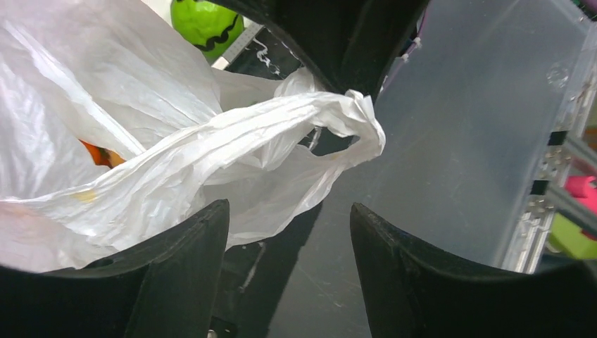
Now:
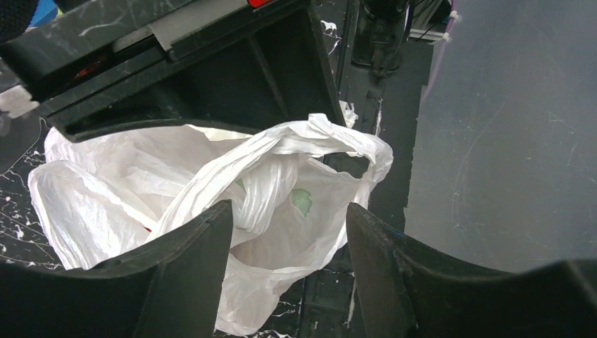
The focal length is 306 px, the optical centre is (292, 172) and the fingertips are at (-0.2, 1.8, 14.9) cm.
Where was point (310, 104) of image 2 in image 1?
[351, 76]
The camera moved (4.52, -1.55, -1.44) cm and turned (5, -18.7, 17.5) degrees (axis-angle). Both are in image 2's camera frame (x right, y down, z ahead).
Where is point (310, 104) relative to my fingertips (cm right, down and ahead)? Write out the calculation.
Match in image 1: (351, 76)
Lens distortion: small
With the camera's turn undone = (351, 76) rotated by (-5, 18.7, -17.5) degrees = (429, 66)
Disparity in x = 429 - 310 = 119 px
Pixels from centre = 429 - 292 = 137 px
Depth = (focal length × move right - pixels from centre × move ahead) / disparity = (306 × 4.52 - 137 × (-1.44)) / 119 = (1383.12 - (-197.28)) / 119 = 1580.4 / 119 = 13.3 cm
Right of the camera = (x - centre x) × depth / focal length = (310 - 292) × 13.3 / 306 = 0.8 cm
Down from the camera = (y - centre y) × depth / focal length = (104 - 172) × 13.3 / 306 = -3.0 cm
Offset = (right, down, depth) - fingertips = (0.8, -3.0, 13.3) - (-0.2, 1.8, 14.9) = (1.0, -4.8, -1.6) cm
Between the fingers? no
